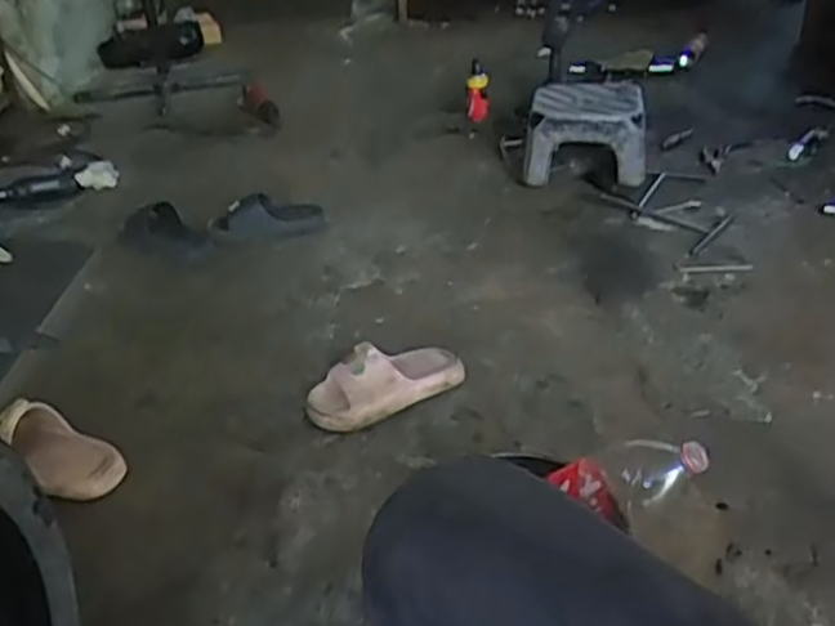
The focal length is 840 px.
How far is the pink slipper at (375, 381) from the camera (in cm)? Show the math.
Edges: (307, 415), (451, 351)
True size across the line of sight ≈ 23.4 cm
Size in the image = √((451 − 307)² + (415 − 351)²) = 158 px
Depth = focal length × true size ÷ size in the image = 840 × 23.4 ÷ 158 = 124.4 cm
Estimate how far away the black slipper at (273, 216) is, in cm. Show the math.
Edges: (208, 222), (323, 211)
True size across the line of sight ≈ 22.9 cm
Size in the image = √((323 − 208)² + (222 − 211)²) = 116 px
Depth = focal length × true size ÷ size in the image = 840 × 22.9 ÷ 116 = 165.8 cm
